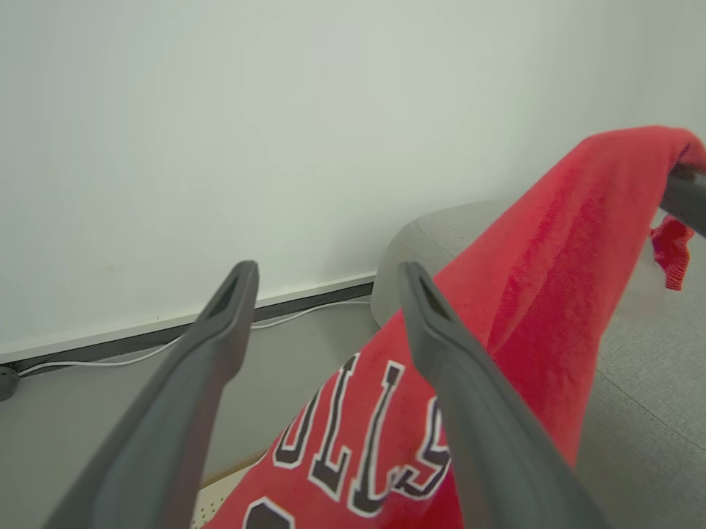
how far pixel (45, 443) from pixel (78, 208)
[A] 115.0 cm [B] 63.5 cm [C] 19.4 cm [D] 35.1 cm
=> D
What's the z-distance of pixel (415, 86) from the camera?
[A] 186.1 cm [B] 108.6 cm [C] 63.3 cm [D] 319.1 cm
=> C
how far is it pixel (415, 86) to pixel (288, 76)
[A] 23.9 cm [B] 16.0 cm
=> A
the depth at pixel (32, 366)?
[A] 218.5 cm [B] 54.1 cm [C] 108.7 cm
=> B
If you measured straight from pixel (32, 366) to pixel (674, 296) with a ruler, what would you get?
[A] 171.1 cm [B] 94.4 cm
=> B
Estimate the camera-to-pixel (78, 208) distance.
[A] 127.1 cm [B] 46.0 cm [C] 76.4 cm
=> B
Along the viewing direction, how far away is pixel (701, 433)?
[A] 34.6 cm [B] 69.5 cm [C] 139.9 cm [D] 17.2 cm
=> A
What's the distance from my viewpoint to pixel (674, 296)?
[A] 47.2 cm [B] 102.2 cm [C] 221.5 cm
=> A
